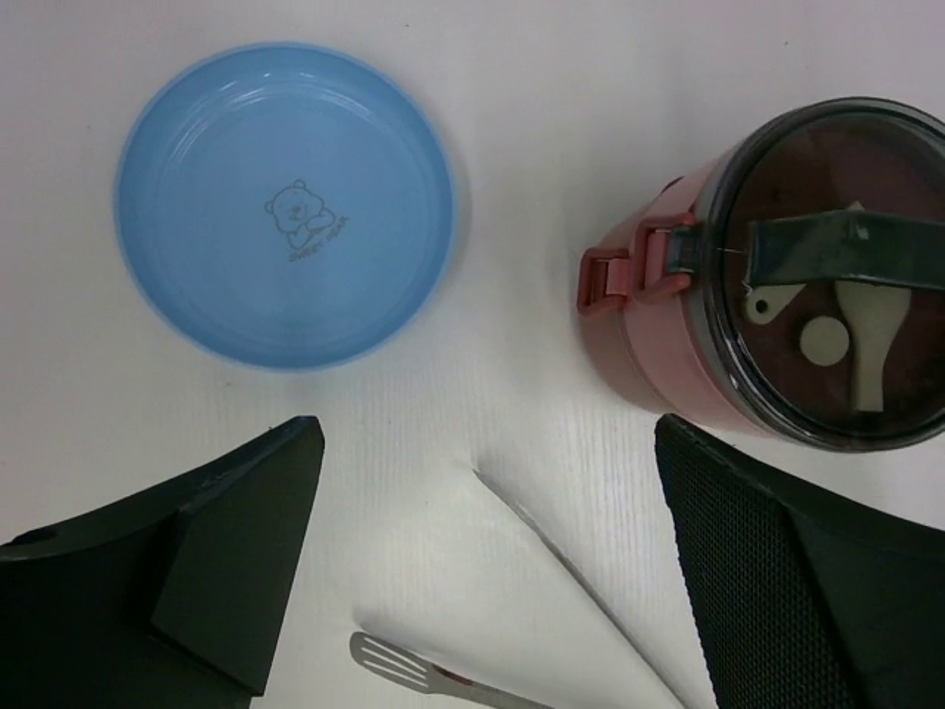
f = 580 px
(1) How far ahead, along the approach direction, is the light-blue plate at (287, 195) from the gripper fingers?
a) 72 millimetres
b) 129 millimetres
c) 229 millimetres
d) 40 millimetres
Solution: c
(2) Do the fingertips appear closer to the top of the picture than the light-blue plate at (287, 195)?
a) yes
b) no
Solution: b
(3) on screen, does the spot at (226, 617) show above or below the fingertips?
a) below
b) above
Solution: a
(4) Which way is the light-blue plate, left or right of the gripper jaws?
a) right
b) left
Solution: b
